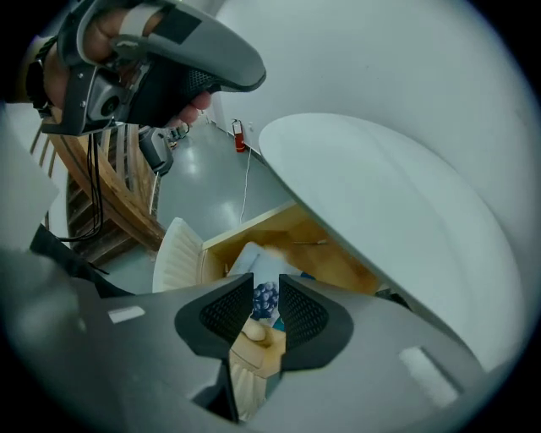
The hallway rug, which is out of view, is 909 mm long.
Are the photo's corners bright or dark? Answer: The corners are dark, with a black vignette around the round view.
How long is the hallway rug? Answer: The hallway rug is 909 mm long.
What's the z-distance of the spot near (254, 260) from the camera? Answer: 23 centimeters
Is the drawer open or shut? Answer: Open
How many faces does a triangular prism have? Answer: A triangular prism has five faces.
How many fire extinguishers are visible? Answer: There is one fire extinguisher visible.
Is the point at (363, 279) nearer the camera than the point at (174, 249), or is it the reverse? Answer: the point at (174, 249)
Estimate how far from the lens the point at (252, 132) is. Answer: 137 centimeters
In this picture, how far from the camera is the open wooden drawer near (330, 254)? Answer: 28 centimeters
